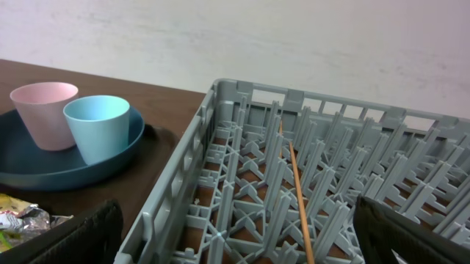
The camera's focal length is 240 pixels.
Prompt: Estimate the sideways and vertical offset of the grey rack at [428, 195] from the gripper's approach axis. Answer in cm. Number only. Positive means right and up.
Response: 24.5, -12.6

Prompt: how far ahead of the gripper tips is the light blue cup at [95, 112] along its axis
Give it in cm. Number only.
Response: 24.2

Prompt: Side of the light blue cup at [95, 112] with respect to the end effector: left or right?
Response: left

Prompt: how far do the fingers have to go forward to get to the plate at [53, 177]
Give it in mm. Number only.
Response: 136

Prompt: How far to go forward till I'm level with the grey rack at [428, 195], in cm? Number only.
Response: 16.6

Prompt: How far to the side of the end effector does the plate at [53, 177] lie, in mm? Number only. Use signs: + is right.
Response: -193

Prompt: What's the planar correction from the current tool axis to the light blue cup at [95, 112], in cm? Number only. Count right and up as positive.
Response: -19.5, -4.4

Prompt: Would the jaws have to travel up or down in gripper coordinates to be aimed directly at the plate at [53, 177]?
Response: down

